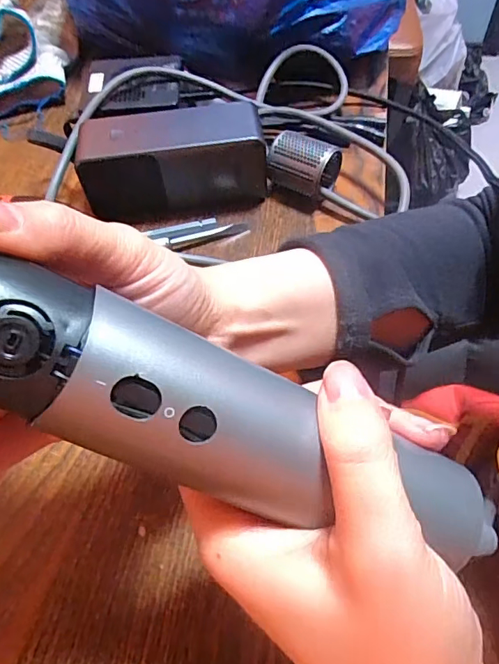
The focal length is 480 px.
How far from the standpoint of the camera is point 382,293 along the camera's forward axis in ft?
0.745

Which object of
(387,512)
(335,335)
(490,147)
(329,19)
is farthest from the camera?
(490,147)

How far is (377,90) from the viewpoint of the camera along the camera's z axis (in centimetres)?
44.8

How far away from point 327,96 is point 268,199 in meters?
0.143

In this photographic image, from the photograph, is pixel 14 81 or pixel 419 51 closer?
pixel 14 81

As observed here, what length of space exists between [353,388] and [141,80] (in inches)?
13.33

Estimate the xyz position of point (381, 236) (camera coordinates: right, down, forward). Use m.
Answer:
(0.067, -0.048, 0.244)

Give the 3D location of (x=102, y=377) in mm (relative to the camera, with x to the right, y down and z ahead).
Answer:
(-33, 10, 109)

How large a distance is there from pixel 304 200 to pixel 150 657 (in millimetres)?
299

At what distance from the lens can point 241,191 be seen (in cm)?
35.8

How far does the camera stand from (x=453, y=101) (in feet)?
4.429

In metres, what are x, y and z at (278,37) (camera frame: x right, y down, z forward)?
(0.023, -0.237, 0.388)

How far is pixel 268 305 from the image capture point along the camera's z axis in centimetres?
20.0

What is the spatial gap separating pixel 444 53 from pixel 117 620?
1.593 metres

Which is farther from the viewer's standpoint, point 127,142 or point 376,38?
point 376,38

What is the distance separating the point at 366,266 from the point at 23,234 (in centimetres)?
16.0

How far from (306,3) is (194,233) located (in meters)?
0.215

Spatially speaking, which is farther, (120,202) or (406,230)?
(120,202)

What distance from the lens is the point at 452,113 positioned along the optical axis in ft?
3.857

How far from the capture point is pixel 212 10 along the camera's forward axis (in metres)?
0.379

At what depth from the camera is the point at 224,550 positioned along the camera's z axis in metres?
0.132

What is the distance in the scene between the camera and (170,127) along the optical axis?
0.331m

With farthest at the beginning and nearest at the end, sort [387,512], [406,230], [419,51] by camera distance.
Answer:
1. [419,51]
2. [406,230]
3. [387,512]
